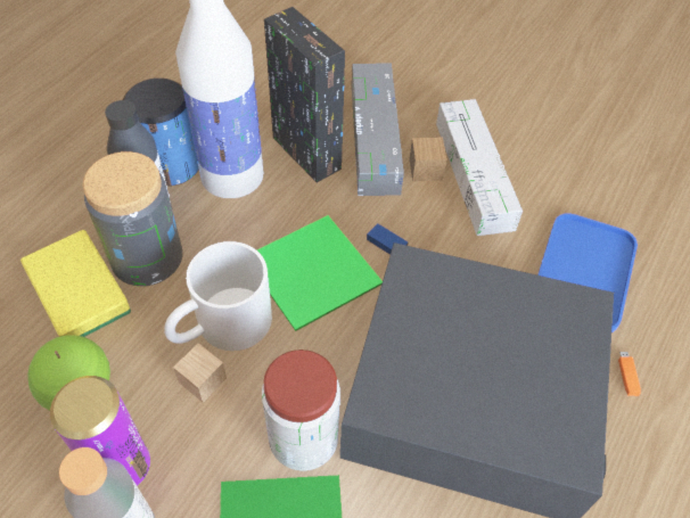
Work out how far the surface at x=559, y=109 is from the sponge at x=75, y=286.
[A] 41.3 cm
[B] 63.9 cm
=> B
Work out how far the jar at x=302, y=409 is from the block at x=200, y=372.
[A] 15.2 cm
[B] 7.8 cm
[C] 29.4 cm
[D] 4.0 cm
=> A
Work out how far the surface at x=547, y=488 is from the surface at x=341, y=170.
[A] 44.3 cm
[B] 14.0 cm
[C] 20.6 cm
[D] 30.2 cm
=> A
